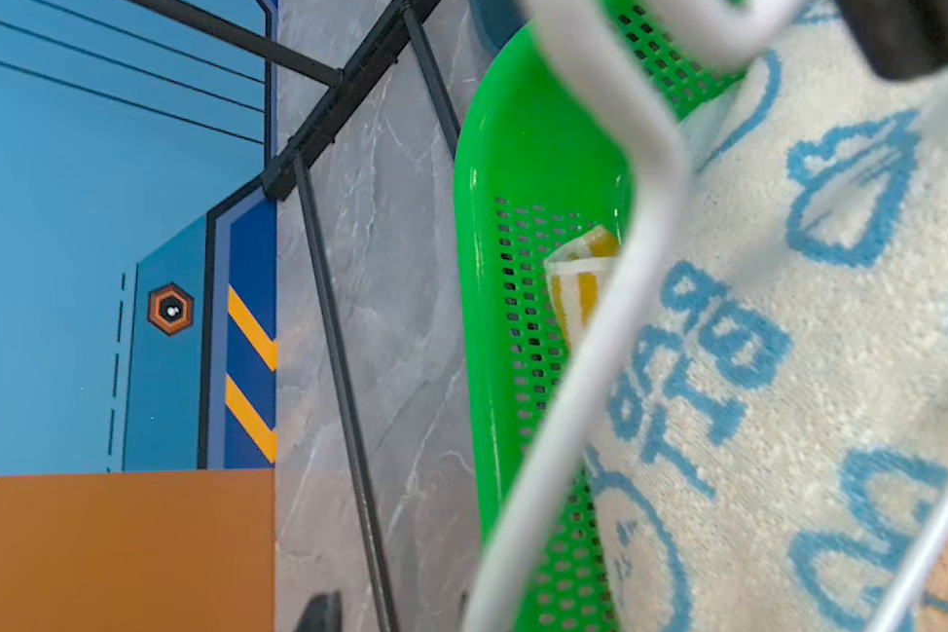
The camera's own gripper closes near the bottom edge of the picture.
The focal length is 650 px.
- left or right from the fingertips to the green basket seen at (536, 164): Right.
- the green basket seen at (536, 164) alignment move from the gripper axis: Right 7.1 cm; down 2.9 cm.
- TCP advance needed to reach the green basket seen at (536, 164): 27.1 cm.
